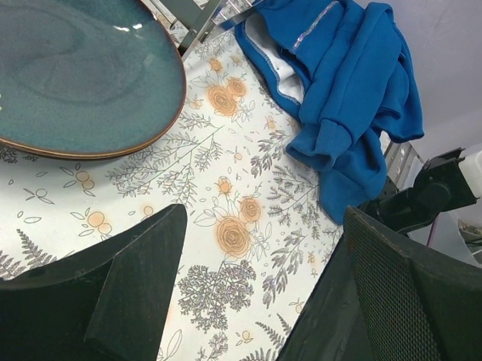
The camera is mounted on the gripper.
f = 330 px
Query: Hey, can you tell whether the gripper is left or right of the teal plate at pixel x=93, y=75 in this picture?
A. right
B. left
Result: A.
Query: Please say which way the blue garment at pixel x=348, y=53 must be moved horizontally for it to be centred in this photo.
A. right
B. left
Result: B.
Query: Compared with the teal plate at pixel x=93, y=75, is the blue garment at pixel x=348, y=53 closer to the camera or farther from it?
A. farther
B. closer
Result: A.
